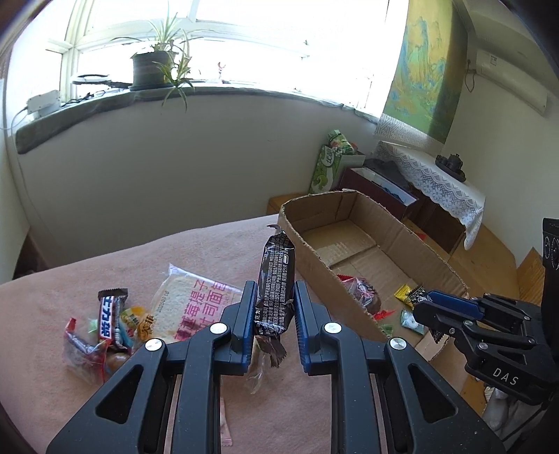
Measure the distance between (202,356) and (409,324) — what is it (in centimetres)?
25.5

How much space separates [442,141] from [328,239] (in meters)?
2.10

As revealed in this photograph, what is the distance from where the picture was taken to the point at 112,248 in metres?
0.60

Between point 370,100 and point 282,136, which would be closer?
point 282,136

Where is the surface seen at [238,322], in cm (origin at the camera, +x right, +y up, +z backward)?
(-1.6, -3.8, -8.4)

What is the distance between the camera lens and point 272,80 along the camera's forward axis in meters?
1.24

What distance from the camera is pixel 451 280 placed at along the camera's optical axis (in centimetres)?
22.2

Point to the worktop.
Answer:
(87, 286)

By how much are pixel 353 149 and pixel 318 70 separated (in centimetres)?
107.4

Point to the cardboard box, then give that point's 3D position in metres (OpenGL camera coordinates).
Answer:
(395,222), at (0.188, 0.015, -0.300)

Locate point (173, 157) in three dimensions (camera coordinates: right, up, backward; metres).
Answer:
(-0.304, 0.222, -0.562)

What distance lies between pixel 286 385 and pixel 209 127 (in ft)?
2.12

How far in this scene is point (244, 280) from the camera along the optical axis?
25.1cm

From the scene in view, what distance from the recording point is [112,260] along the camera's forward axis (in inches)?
8.99

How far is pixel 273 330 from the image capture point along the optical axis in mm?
96

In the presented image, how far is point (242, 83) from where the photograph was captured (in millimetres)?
1151

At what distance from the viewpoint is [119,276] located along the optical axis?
0.705ft

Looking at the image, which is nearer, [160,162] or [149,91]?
[149,91]

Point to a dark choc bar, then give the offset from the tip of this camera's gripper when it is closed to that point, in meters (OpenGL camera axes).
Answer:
[276,286], offset (0.001, 0.007, 0.023)

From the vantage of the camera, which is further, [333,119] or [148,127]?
[333,119]
